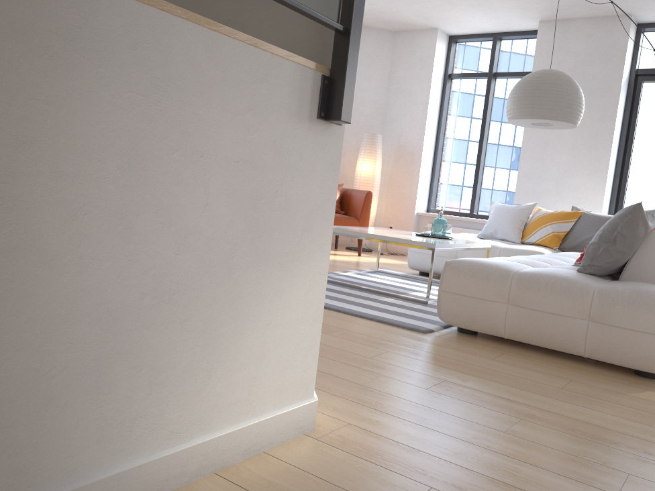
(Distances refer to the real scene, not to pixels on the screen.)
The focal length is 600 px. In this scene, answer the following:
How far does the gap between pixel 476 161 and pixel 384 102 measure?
151 cm

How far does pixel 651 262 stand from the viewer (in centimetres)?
324

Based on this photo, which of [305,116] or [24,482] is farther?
[305,116]

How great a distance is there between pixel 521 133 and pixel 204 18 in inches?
274

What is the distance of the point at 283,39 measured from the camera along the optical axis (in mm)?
1674

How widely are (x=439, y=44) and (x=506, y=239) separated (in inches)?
126

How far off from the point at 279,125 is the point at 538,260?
2981 millimetres

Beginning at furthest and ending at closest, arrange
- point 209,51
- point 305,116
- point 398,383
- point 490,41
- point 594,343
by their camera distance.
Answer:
point 490,41 > point 594,343 > point 398,383 > point 305,116 > point 209,51

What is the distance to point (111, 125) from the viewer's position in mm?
1119

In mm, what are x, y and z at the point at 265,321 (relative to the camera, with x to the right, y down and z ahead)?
(-163, 200, 1565)

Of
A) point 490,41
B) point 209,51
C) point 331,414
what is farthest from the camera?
point 490,41

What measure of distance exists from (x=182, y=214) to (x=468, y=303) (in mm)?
2334

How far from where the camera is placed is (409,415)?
2.01 m

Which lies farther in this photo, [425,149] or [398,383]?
[425,149]

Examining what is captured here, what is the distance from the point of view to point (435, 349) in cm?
297

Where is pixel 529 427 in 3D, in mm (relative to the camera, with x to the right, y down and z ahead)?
(688, 622, 2030)

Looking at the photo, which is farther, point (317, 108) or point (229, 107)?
point (317, 108)

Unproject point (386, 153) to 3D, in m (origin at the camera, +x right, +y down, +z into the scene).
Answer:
(0.81, -1.26, 8.21)

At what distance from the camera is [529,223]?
5954 millimetres

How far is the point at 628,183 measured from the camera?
22.5 feet

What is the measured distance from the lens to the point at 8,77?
3.14 feet

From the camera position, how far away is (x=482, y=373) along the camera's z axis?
2642 mm

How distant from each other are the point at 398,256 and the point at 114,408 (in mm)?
6639
